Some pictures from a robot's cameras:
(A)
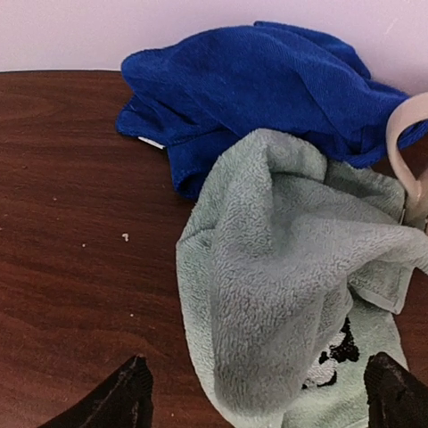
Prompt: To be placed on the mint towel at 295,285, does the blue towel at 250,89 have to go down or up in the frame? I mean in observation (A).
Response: down

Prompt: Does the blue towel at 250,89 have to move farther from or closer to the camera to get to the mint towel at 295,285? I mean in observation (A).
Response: closer

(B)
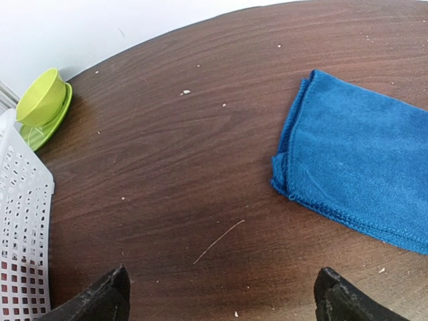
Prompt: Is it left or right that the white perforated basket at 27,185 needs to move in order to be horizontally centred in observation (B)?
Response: right

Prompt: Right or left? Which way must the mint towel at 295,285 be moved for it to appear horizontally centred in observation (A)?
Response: left

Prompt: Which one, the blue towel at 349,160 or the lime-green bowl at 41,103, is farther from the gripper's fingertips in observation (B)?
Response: the lime-green bowl

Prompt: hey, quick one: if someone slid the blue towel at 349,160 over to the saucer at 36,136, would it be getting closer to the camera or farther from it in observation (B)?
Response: farther

